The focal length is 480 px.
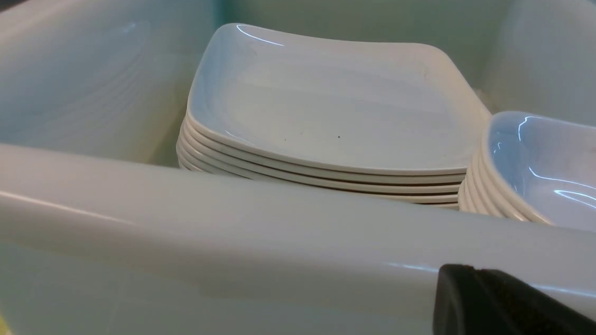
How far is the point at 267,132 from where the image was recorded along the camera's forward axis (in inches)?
13.82

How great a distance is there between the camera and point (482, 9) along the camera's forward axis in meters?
0.56

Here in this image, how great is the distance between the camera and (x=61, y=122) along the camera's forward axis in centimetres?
26.1

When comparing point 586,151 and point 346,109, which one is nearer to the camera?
point 586,151

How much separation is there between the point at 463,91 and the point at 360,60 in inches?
4.00

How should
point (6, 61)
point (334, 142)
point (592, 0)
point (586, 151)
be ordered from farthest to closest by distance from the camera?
point (592, 0) → point (334, 142) → point (586, 151) → point (6, 61)

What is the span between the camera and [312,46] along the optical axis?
0.48 metres

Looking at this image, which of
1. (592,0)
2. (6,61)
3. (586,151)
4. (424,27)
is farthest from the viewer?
(424,27)

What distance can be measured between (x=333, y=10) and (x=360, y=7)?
32 millimetres

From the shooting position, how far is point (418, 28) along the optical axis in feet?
1.91

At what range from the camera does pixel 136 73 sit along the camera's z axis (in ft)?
1.15

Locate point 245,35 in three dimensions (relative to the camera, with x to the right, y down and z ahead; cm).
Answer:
(-5.1, -13.0, 46.9)

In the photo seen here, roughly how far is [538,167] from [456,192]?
0.200ft

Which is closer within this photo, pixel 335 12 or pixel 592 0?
pixel 592 0

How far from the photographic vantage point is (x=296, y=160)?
0.981ft

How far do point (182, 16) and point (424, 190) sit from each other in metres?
0.27

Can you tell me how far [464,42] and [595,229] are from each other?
1.323 ft

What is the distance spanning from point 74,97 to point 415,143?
0.23 metres

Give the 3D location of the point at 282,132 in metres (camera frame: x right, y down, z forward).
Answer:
(-0.012, -0.026, 0.355)

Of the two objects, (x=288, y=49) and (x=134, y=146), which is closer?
(x=134, y=146)

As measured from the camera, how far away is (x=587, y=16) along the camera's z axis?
411 millimetres

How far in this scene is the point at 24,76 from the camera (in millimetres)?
229

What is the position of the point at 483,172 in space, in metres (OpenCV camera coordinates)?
(0.089, 0.002, 0.230)
